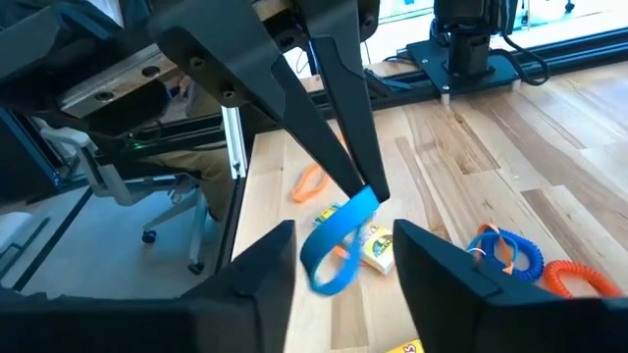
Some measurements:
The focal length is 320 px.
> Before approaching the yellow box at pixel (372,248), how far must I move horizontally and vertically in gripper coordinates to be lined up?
Right 0.037 metres / down 0.114 metres.
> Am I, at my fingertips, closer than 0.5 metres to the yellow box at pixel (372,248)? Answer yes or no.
Yes.
